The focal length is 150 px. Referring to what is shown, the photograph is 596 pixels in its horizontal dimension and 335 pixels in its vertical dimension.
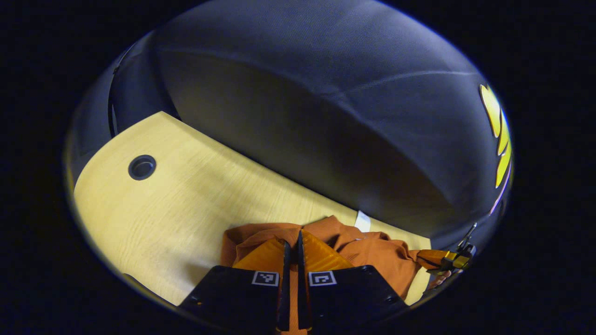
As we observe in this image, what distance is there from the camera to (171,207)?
0.519ft

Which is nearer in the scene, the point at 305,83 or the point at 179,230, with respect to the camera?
the point at 305,83

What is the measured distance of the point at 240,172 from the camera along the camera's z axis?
0.773 ft

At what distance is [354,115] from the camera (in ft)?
0.347

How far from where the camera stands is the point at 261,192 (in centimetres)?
23.1

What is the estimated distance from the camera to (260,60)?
82 millimetres

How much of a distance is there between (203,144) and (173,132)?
0.085 metres

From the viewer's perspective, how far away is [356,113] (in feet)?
0.339

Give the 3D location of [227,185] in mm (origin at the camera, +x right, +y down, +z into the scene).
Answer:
(-107, 26, 215)

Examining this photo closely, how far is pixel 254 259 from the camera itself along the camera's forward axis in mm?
86

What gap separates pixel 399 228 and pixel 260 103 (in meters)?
0.443

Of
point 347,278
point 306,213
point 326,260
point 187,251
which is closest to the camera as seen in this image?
point 347,278

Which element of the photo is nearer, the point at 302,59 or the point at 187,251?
the point at 302,59

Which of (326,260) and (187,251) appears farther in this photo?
(187,251)

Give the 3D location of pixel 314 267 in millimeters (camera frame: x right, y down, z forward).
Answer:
(12, 73, 79)

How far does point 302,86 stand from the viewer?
0.097 meters

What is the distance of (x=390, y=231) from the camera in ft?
0.960

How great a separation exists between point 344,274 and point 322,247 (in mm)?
47

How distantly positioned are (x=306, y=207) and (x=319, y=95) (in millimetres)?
200

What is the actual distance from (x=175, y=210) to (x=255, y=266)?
6.80 inches

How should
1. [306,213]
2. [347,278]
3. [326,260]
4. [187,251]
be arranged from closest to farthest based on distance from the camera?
1. [347,278]
2. [326,260]
3. [187,251]
4. [306,213]

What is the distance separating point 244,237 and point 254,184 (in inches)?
3.98

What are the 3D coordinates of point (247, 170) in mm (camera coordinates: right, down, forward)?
(-82, -1, 244)
